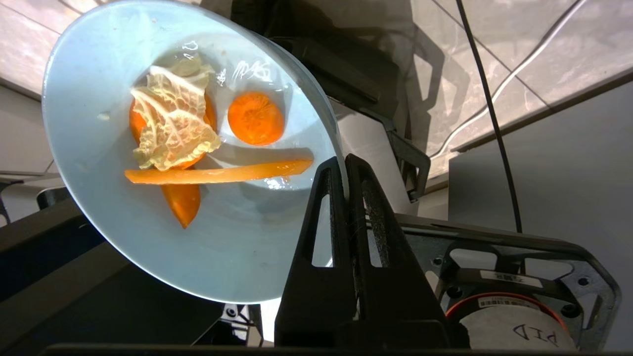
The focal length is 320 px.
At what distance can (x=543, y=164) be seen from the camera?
0.627m

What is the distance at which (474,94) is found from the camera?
2.196 feet

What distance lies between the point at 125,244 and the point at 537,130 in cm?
76.8

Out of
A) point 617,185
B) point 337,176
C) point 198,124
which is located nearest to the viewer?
point 337,176

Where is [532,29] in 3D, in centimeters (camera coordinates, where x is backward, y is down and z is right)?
(-53.2, -25.1, 36.0)

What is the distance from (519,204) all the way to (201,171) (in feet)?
2.190

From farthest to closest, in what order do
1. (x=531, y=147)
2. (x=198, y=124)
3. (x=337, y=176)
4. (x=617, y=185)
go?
(x=531, y=147) > (x=617, y=185) > (x=198, y=124) > (x=337, y=176)

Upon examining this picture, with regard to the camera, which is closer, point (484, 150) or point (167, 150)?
point (167, 150)

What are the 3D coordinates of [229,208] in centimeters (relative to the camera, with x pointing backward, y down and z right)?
(-16.3, 1.5, -4.5)

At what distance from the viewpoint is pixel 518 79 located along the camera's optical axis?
2.024 ft

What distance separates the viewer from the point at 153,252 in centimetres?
14.4

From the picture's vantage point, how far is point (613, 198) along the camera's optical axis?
1.678ft

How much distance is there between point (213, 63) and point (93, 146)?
6.1cm

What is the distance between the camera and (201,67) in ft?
0.434

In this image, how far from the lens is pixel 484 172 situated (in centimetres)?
74.0

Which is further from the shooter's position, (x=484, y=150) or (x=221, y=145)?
(x=484, y=150)

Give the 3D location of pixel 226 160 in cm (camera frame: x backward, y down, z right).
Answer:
(-15.2, -0.9, -4.4)

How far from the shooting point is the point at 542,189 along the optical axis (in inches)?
23.97

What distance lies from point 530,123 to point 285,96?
2.376ft

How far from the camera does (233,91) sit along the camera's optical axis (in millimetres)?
138

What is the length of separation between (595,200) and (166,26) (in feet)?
2.199

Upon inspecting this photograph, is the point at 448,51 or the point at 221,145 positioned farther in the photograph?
the point at 448,51

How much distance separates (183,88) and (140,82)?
0.068 feet
